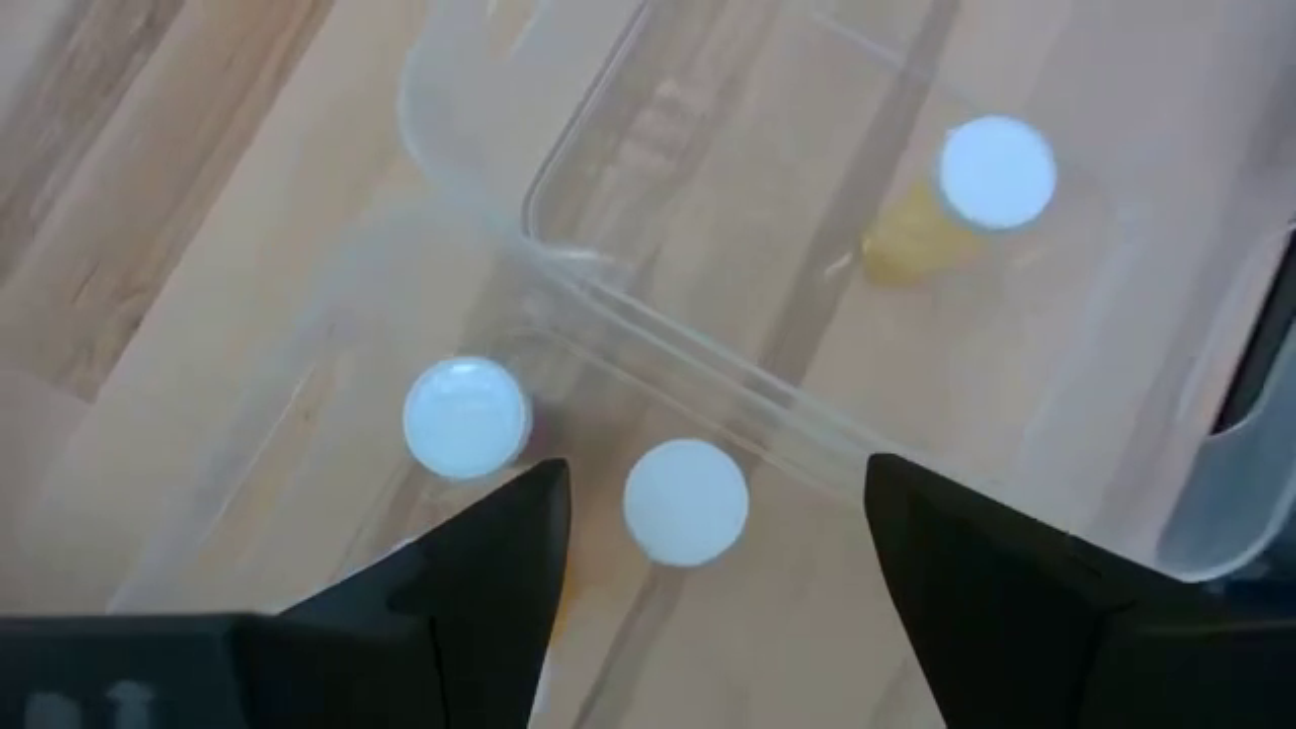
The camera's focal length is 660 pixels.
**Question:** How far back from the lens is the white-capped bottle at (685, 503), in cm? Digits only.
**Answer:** 13.9

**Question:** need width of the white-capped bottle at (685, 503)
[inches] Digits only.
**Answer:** 1.1

